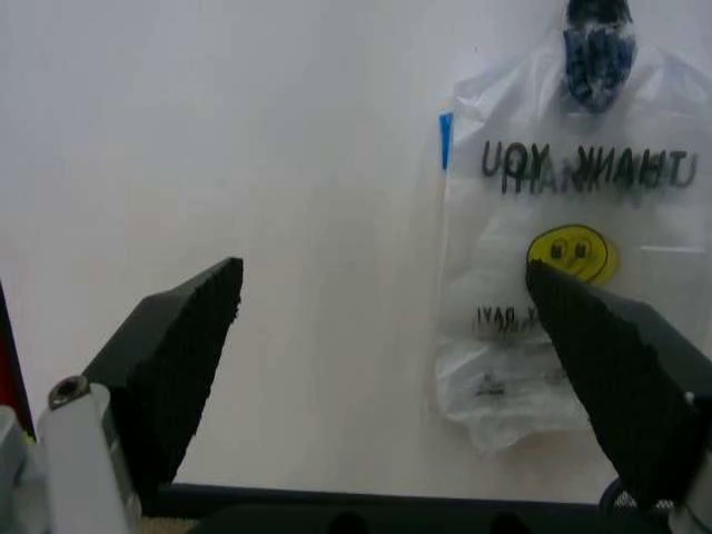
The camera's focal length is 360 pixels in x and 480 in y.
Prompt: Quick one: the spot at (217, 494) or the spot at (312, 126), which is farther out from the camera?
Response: the spot at (217, 494)

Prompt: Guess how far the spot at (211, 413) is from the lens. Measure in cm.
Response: around 55.7 centimeters

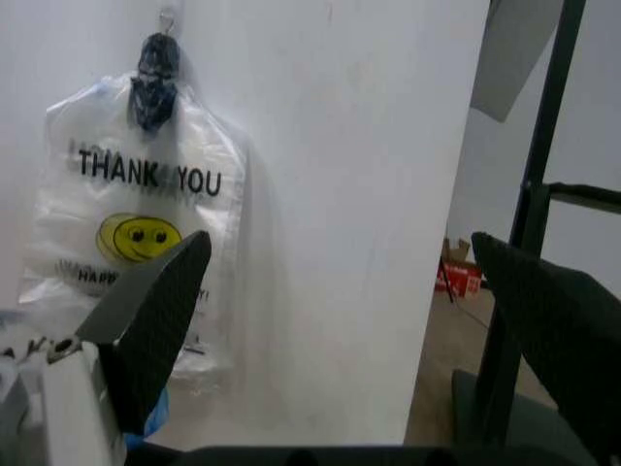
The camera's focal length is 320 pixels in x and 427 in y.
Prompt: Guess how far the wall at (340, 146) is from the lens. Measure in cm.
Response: around 53.5 centimeters

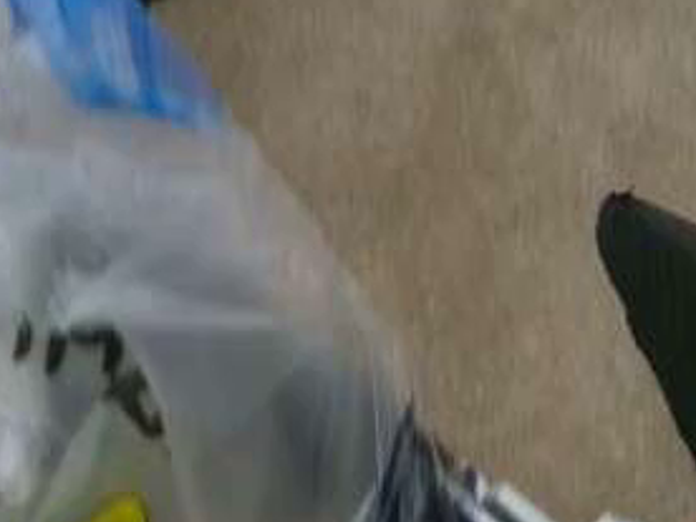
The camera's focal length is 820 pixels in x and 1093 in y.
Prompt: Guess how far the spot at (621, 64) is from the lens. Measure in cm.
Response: around 78.2 centimeters

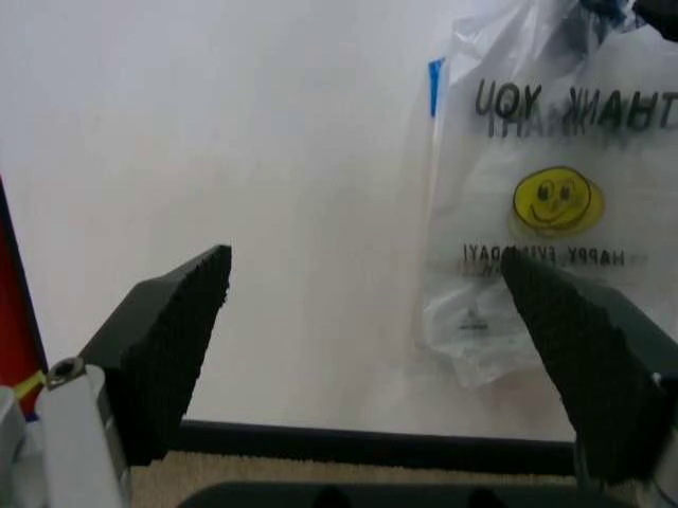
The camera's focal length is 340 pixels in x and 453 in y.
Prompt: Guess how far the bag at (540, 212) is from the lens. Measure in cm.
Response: around 43.4 centimeters

